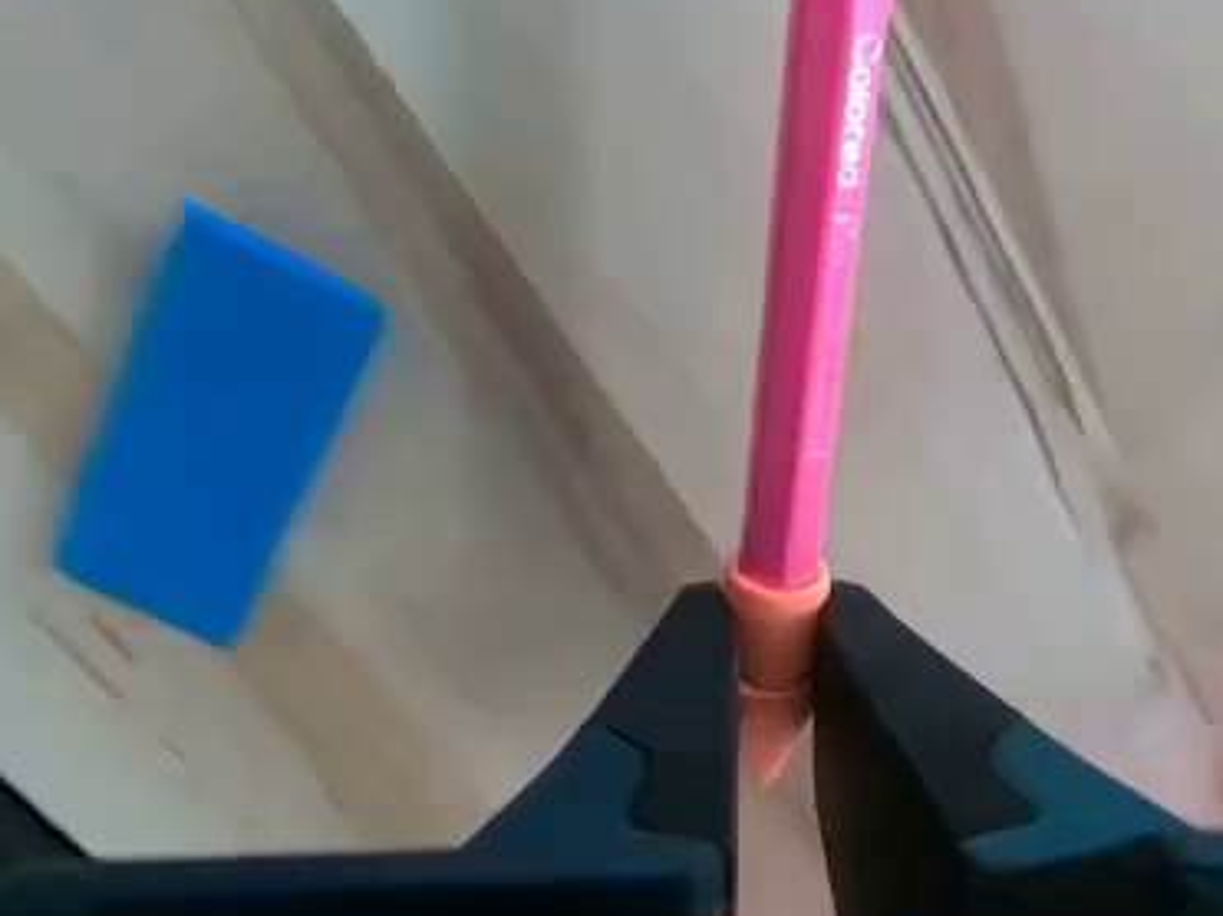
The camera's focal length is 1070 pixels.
How wide should I open the fingers to get around the blue eraser at pixel <222, 426>?
0.023 m
What distance is the blue eraser at pixel <222, 426> from the camera at?
0.112 m
Estimate the true distance between the blue eraser at pixel <222, 426> and the pink pencil at pixel <822, 222>.
0.067 m
